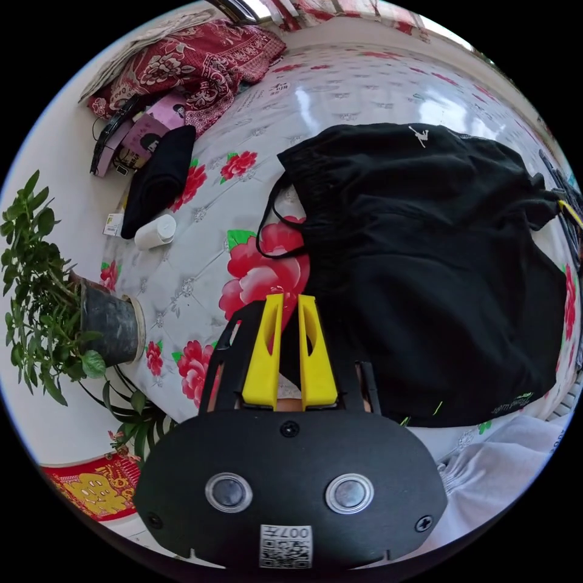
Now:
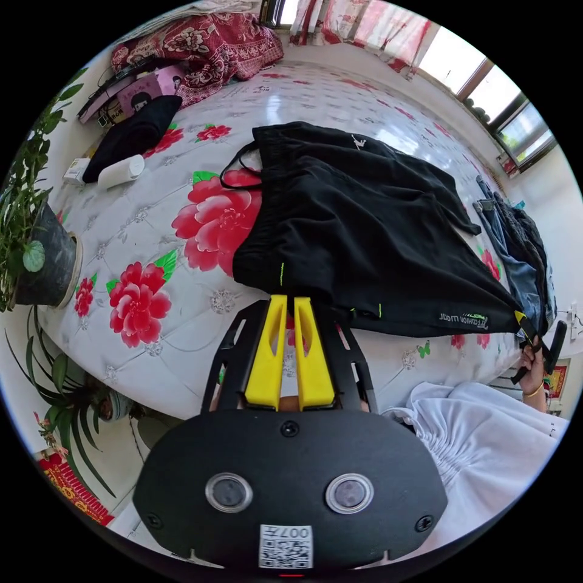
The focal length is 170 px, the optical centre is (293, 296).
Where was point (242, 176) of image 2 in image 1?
[283, 232]
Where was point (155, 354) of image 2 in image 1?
hidden
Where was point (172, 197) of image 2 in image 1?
[212, 268]
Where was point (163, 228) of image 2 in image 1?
[211, 307]
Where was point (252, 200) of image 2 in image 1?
[301, 272]
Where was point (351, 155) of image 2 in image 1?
[423, 174]
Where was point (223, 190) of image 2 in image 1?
[263, 260]
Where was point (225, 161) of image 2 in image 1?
[259, 212]
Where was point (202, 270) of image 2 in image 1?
hidden
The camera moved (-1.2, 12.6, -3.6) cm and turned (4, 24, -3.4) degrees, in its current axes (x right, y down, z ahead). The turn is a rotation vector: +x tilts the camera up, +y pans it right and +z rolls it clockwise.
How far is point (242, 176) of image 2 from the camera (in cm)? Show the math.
In image 1: (283, 232)
Lens distortion: too large to triangulate
Depth by eye ≈ 23.3 cm
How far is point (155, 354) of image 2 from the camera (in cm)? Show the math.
In image 1: hidden, so can't triangulate
Depth by eye ≈ 17.3 cm
